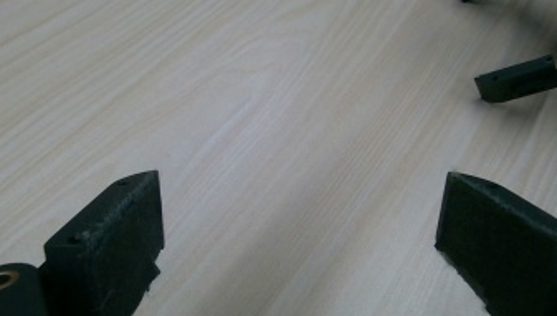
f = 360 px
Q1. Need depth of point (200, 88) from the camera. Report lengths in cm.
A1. Approx. 22.0 cm.

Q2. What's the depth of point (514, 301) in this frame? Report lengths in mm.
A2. Approx. 72 mm.

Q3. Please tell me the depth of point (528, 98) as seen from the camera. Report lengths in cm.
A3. Approx. 24.9 cm.

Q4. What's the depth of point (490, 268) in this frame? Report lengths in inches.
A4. Approx. 3.1 in.

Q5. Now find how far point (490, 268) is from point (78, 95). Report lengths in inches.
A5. Approx. 8.5 in.

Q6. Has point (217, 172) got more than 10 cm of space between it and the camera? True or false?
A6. True.

